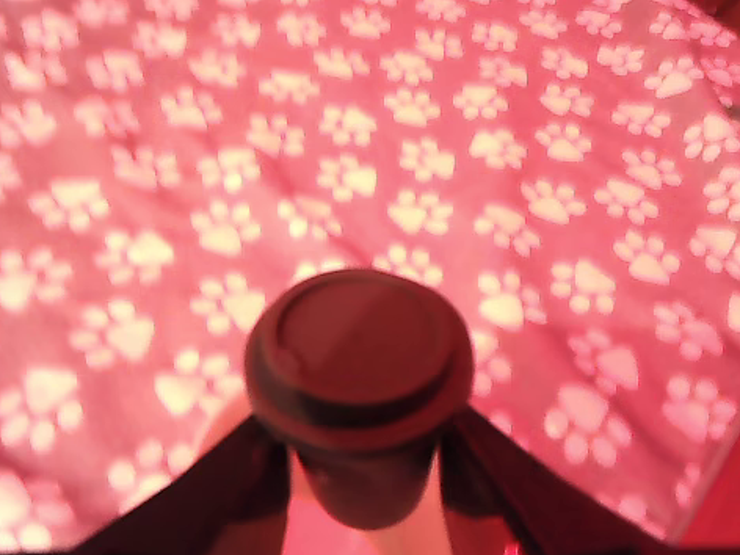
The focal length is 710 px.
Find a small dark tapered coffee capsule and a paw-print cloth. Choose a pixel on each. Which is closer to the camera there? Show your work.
Small dark tapered coffee capsule: pixel (356, 359), depth ≈ 9.9 cm
Paw-print cloth: pixel (214, 93), depth ≈ 40.0 cm
Comparison: 9.9 < 40.0
Closer to the camera: small dark tapered coffee capsule
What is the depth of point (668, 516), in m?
0.266
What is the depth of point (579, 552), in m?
0.074
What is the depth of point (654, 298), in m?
0.339
